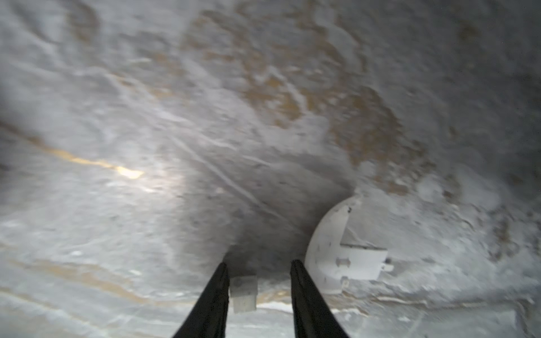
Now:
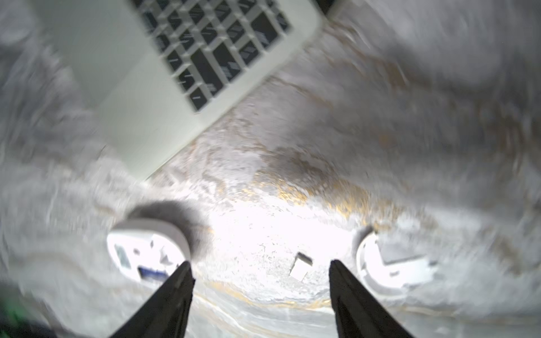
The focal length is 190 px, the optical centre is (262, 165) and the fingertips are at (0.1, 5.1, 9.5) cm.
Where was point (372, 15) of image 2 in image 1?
out of view
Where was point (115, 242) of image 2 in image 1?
out of view
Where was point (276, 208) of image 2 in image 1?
[231, 124]
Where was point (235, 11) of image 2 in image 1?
out of view
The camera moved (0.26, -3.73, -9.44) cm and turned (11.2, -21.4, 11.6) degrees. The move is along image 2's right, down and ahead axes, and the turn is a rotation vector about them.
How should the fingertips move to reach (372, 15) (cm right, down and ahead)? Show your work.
Match in image 1: out of view, so can't triangulate
Depth ~ 14.2 cm
Right of the camera ~ 8.3 cm
Down from the camera ~ -10.5 cm
Offset = (right, down, depth) - fingertips = (8.3, -10.5, 14.2) - (0.1, 5.1, 9.5) = (8.2, -15.6, 4.7) cm
Would closing now pinch that exact spot? no
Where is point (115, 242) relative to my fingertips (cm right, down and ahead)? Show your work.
Match in image 1: out of view, so can't triangulate
Depth ~ 17.9 cm
Right of the camera ~ -13.9 cm
Down from the camera ~ 6.8 cm
Offset = (right, down, depth) - fingertips = (-13.9, 6.8, 17.9) - (0.1, 5.1, 9.5) = (-14.0, 1.7, 8.4) cm
Would closing now pinch that exact spot? no
